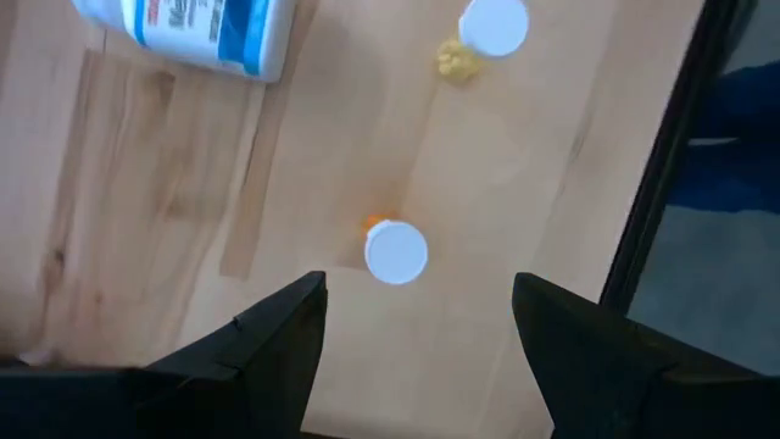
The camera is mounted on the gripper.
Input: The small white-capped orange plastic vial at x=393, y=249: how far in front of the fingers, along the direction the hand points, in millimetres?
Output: about 53 millimetres
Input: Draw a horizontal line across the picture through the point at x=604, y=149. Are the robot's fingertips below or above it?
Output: below
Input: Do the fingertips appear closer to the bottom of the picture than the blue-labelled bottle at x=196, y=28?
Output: yes
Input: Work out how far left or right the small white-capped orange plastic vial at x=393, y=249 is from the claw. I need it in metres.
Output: left: 0.010 metres
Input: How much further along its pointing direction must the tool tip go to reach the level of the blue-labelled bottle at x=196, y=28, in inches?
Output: about 3.3 inches
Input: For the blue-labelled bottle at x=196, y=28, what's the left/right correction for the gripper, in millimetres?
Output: left: 92 millimetres
